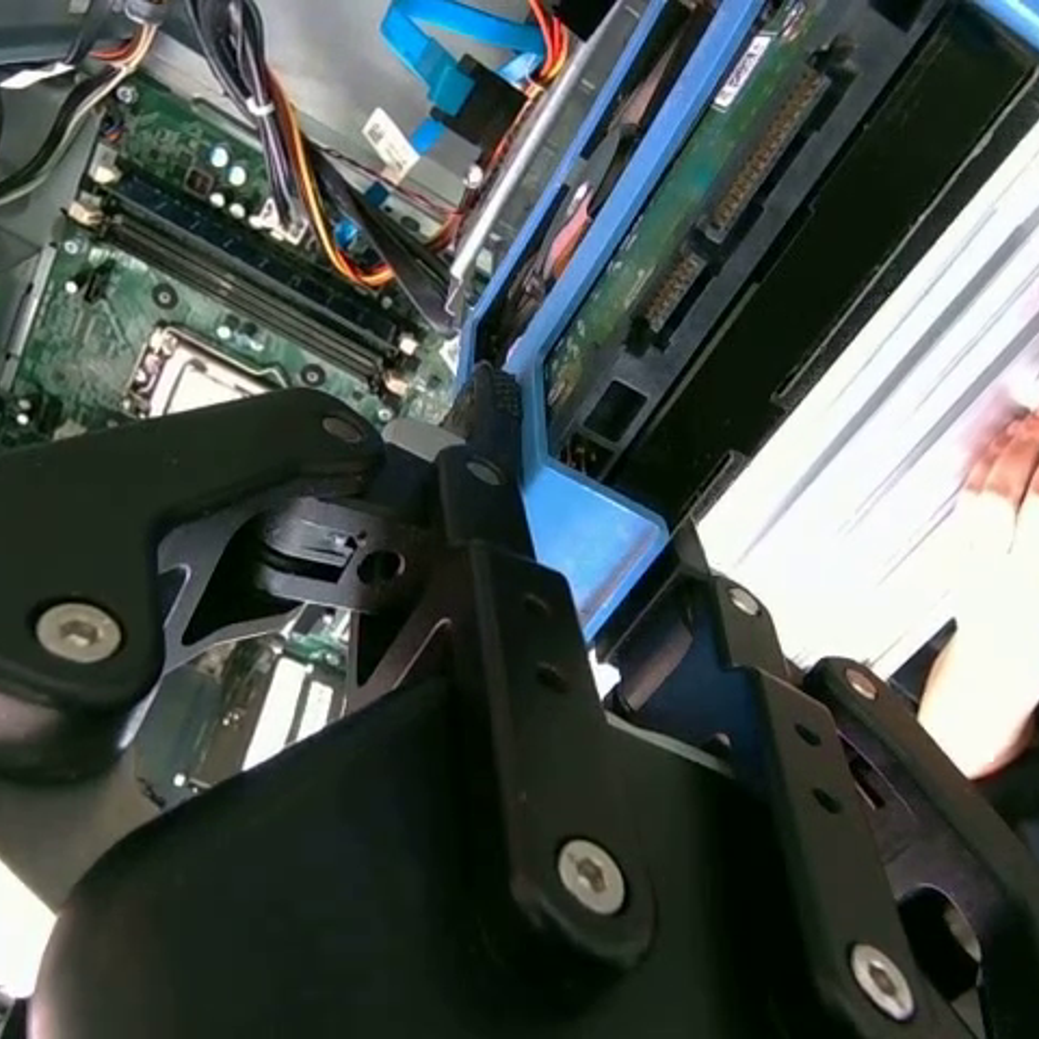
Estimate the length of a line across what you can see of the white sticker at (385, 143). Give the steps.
Real span: about 2.4 cm
Opposite edges: (368, 120), (407, 171)
Span in pixels = sqrt((407 - 368)^2 + (171 - 120)^2) = 64 px
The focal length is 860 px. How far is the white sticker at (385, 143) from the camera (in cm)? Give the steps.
Depth = focal length * real span / span in pixels = 860 * 2.4 / 64 = 32.2 cm
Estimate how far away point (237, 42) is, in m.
0.287
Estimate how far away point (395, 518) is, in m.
0.111
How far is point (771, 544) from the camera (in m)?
0.484
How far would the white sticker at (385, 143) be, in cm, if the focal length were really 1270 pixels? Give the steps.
Depth = focal length * real span / span in pixels = 1270 * 2.4 / 64 = 47.6 cm
